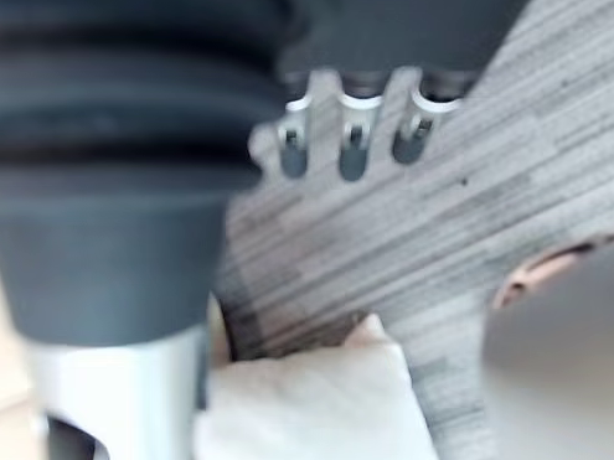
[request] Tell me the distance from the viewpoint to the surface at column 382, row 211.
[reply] About 577 mm.
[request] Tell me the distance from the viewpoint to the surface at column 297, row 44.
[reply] About 61 mm.
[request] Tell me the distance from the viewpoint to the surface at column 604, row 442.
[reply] About 132 mm.
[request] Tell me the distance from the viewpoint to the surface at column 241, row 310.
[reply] About 638 mm.
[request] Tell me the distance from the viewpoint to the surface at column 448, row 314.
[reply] About 513 mm.
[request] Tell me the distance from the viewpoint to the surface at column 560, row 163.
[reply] About 499 mm.
